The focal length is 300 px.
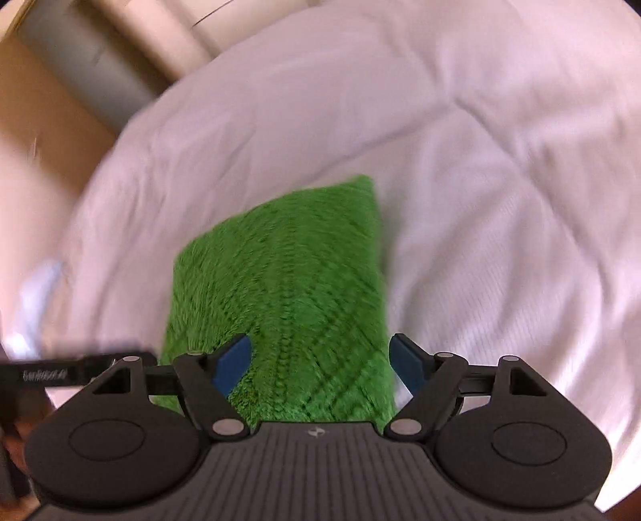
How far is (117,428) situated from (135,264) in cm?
45.5

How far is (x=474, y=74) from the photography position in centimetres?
27.3

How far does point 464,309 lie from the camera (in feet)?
0.541

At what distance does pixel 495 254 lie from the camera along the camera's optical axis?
171mm

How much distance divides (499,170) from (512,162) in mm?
19

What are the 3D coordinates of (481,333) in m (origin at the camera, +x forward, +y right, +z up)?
(0.155, 0.095, -0.036)

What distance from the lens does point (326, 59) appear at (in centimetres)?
43.5

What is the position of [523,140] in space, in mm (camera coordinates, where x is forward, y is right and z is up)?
(212, 191, 124)

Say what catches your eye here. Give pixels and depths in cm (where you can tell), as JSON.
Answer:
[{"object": "pale beige panel", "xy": [160, 28]}, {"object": "wrinkled white cotton sheet", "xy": [500, 168], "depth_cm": 20.5}]

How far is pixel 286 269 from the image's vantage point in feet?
0.604

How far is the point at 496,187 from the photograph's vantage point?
0.645ft

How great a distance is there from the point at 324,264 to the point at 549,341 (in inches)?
5.71

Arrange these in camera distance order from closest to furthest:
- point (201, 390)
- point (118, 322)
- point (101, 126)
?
point (201, 390) → point (118, 322) → point (101, 126)

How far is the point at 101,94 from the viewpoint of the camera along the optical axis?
2.213 meters

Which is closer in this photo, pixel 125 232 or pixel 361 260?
pixel 361 260

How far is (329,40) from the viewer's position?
0.469 meters

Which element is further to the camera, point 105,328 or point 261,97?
point 261,97

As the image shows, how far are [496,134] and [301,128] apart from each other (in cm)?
25.3
